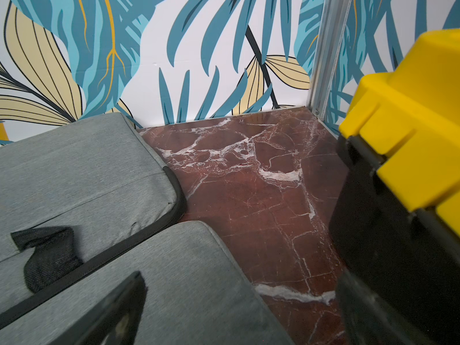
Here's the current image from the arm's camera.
The distance separating the grey fabric at pixel (205, 306) from the fingertips is seventy-six millimetres.
